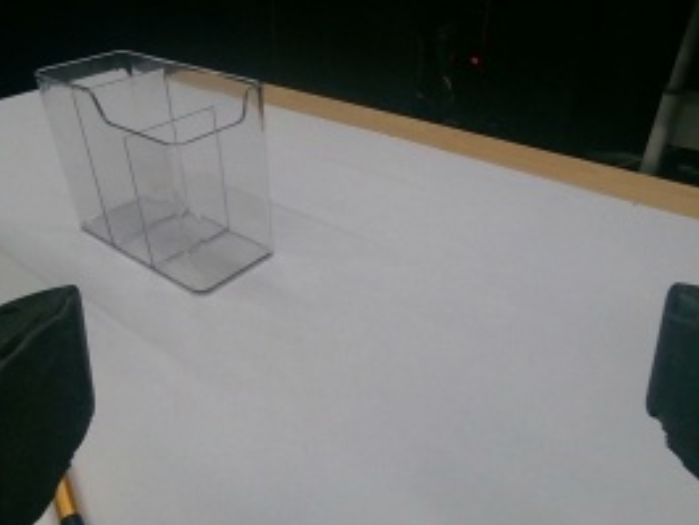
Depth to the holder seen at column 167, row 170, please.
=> 267 mm
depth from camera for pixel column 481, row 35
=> 2094 mm
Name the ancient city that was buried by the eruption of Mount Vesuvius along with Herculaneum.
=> Pompeii
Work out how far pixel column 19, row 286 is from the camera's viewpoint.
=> 311 mm
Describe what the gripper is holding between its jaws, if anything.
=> The gripper isn't holding anything between its jaws.
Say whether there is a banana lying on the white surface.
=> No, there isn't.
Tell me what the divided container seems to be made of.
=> It seems to be made of clear plastic.
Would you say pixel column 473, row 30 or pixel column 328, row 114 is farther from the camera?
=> pixel column 473, row 30
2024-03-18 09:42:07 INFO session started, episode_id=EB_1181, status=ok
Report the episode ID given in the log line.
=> EB_1181
